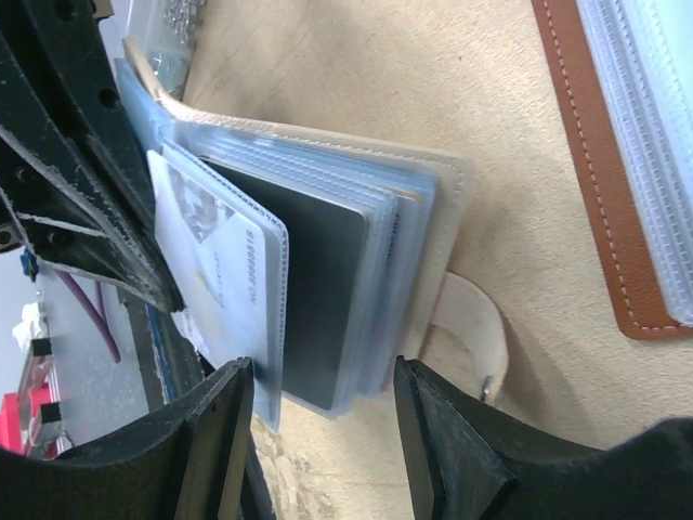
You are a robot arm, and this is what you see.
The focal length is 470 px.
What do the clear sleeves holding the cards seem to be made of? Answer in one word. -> Plastic
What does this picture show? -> A close-up view of black gripper fingers by an open card holder with clear sleeves, with another card holder to the right on a tan surface.
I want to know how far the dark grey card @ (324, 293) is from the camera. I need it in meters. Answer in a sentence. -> It's about 0.130m away.
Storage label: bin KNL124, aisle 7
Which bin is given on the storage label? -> KNL124
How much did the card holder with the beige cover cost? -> Can't tell from the photo
